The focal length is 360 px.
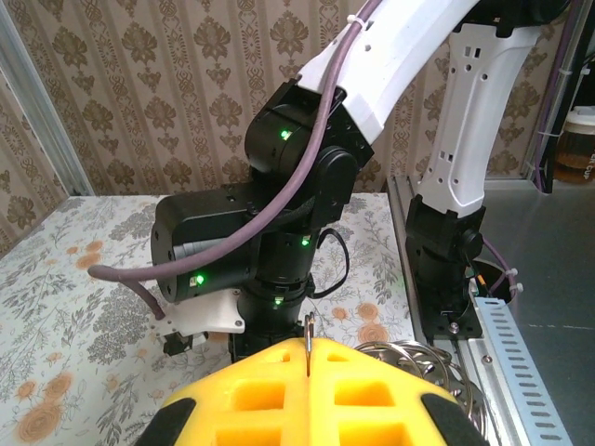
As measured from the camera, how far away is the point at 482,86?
33.9 centimetres

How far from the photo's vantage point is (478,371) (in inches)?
16.42

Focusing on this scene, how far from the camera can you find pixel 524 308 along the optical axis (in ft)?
1.594

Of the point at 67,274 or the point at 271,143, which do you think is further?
the point at 67,274

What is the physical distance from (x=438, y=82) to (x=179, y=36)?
1.580 ft

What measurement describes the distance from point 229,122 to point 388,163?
1.127ft

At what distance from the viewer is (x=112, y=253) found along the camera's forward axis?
642 millimetres

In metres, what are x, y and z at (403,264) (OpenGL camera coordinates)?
(0.161, -0.064, -0.568)

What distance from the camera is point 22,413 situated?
1.358ft

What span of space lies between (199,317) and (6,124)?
69.2 cm

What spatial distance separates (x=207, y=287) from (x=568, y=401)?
0.405 metres

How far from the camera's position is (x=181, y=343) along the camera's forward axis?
0.306 m

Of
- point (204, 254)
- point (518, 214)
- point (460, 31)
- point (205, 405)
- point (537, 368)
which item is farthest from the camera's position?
point (518, 214)

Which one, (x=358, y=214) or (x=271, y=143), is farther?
(x=358, y=214)

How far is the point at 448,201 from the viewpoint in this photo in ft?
1.372

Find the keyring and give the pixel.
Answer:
(424, 358)

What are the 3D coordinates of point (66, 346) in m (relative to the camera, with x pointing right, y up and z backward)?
(-0.318, -0.166, -0.486)

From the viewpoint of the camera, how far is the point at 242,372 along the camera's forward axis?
0.074 meters
